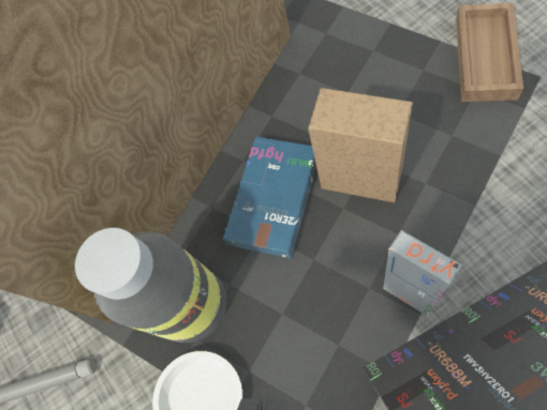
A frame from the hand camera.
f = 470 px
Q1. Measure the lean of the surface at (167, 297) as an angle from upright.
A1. About 30 deg.

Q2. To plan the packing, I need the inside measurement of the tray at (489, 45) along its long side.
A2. About 6.3 cm.

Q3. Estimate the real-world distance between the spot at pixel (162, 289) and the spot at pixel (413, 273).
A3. About 12.0 cm.

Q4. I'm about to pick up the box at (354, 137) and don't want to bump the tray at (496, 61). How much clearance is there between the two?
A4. About 6.6 cm.

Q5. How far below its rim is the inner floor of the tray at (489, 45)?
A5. About 0.8 cm.

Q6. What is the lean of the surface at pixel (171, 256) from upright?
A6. About 30 deg.

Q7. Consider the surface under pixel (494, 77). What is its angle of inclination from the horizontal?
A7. About 0 deg.

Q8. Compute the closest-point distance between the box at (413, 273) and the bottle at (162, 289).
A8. About 9.9 cm.

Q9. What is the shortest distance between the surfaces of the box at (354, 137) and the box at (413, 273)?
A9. About 4.9 cm.

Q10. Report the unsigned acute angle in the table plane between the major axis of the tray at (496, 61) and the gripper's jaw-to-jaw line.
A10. About 88 deg.

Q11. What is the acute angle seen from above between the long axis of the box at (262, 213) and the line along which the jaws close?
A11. About 76 deg.

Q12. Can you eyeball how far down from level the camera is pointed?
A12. About 64 deg.

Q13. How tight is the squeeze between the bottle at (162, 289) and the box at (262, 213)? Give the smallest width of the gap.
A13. About 2.1 cm.

